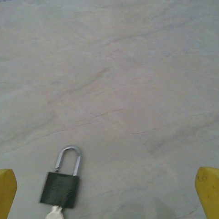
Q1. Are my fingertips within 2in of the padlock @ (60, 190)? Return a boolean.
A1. false

